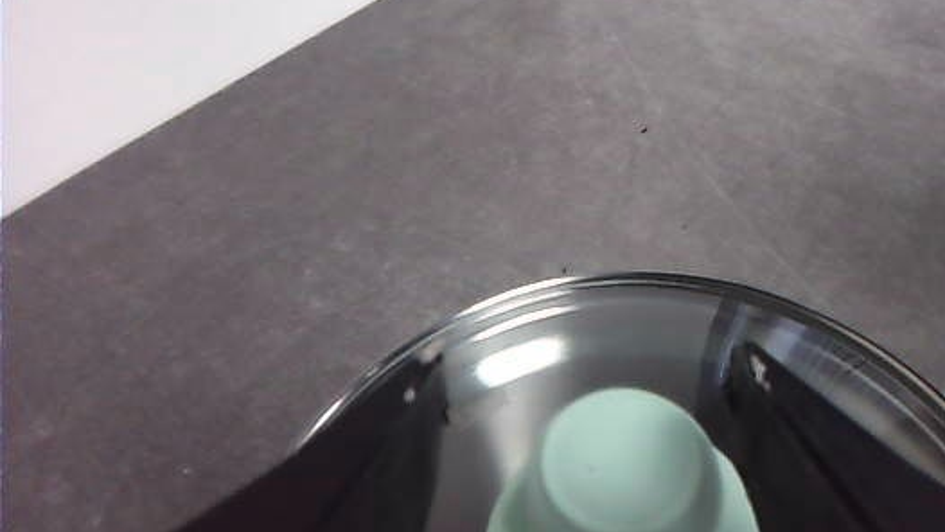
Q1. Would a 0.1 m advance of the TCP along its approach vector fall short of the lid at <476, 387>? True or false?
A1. False

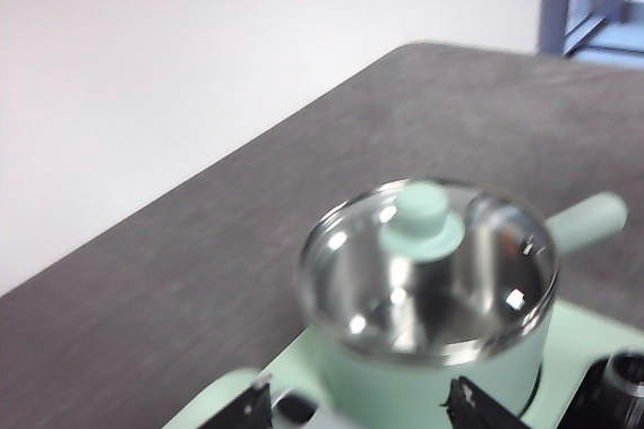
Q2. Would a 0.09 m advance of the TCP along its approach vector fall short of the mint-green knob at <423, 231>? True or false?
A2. True

